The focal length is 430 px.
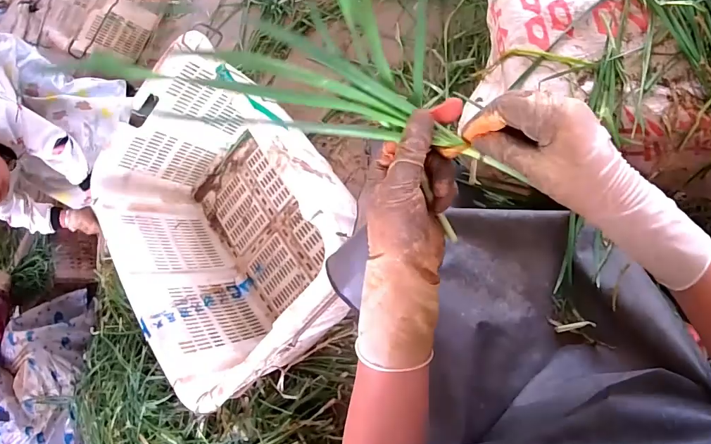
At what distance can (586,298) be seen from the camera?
44.9 cm

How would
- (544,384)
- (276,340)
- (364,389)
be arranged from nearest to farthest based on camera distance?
1. (364,389)
2. (544,384)
3. (276,340)

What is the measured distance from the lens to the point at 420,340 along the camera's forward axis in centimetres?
33.5

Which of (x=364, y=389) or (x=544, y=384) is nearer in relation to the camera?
(x=364, y=389)

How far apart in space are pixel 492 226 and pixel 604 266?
14.0 cm

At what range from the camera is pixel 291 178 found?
65.6 cm

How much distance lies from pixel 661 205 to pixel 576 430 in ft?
0.645

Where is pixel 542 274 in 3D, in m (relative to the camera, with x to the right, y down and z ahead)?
(0.219, 0.061, 0.473)

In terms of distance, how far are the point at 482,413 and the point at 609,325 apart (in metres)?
0.184

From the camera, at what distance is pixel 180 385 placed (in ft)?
2.416

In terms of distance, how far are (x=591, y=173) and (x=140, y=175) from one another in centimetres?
114.6

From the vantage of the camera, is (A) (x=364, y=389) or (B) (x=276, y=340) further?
(B) (x=276, y=340)

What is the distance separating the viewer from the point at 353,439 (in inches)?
14.17

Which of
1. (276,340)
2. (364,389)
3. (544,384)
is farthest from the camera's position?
(276,340)

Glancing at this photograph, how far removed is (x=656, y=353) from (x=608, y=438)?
0.148 metres

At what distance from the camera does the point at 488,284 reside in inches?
18.07

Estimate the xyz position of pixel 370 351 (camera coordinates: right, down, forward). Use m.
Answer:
(0.010, 0.105, 0.341)

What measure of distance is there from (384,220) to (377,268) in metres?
0.037

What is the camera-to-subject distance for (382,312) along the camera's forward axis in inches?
12.74

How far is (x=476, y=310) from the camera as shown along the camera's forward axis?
43.0 cm

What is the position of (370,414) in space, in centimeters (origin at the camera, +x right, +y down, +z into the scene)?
(0.8, 16.3, 34.4)

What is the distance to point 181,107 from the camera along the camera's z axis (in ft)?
3.284
